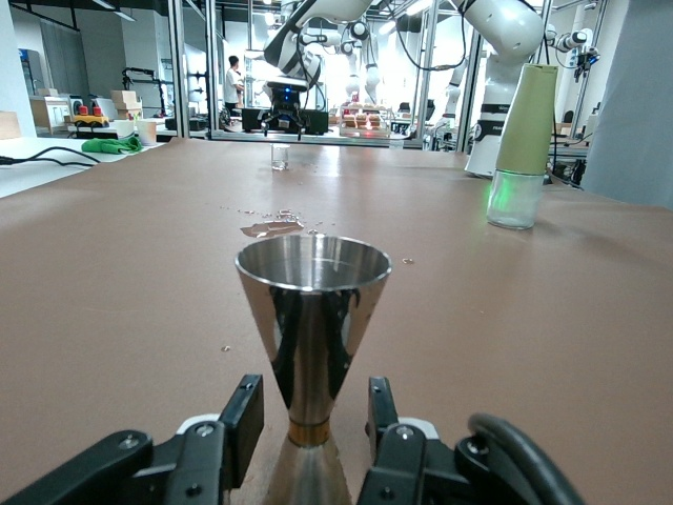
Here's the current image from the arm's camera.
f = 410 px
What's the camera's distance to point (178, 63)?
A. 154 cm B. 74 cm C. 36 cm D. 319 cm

A

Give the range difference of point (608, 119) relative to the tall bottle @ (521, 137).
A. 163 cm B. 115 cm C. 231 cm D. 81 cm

B

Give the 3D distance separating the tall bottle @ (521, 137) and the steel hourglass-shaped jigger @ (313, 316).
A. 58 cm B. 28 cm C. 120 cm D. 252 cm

A

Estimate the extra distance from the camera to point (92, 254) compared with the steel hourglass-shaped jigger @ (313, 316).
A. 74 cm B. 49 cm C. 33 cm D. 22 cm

C

